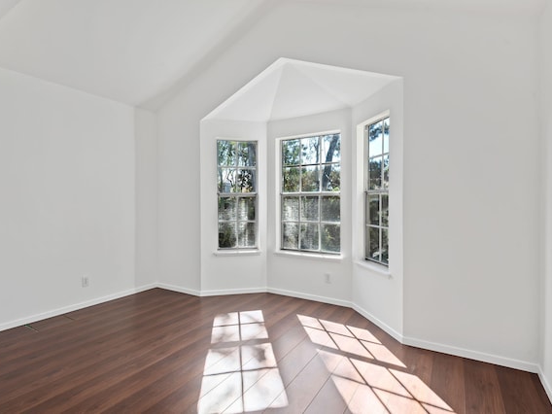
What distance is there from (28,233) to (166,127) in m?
2.20

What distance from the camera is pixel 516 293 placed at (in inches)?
99.9

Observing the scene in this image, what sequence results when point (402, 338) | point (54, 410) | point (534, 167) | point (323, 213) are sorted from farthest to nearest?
point (323, 213) > point (402, 338) > point (534, 167) > point (54, 410)

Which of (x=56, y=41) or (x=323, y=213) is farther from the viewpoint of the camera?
(x=323, y=213)

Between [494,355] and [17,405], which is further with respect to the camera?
[494,355]

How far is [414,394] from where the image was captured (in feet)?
7.24

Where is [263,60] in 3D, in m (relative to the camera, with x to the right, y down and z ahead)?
(-0.14, -1.69, 3.72)

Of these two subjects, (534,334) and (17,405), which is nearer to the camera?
(17,405)

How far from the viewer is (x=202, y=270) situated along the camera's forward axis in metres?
4.38

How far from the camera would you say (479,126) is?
2.62m

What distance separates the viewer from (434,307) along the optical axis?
2.83 m

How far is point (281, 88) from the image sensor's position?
402cm

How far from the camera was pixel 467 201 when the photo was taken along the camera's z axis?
2.67m

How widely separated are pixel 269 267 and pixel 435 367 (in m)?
2.44

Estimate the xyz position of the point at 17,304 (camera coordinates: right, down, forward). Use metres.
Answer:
(-2.67, 1.01, 3.23)

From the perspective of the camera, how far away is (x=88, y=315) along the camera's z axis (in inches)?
141

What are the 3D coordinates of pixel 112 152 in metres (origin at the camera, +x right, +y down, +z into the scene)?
(-2.18, -0.73, 4.20)

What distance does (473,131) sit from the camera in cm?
264

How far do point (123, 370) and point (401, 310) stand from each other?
2397mm

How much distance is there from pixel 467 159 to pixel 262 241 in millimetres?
2717

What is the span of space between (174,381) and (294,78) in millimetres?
3314

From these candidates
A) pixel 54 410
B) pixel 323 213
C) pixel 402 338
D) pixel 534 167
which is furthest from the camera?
pixel 323 213

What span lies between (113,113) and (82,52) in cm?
103
